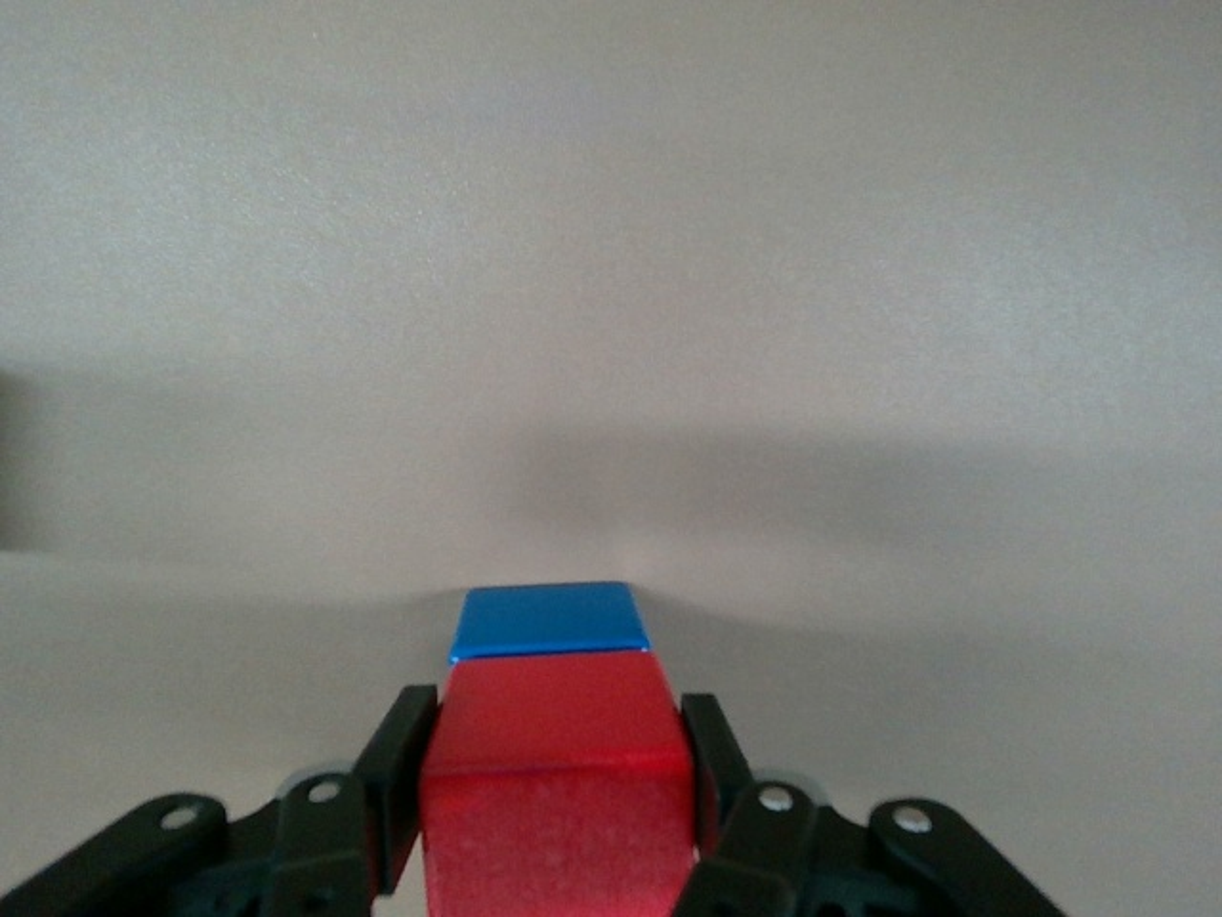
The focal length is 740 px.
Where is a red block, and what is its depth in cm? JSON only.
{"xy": [554, 772], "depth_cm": 13.1}
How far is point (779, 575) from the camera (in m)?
0.233
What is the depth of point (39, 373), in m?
0.207
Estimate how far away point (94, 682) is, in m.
0.222
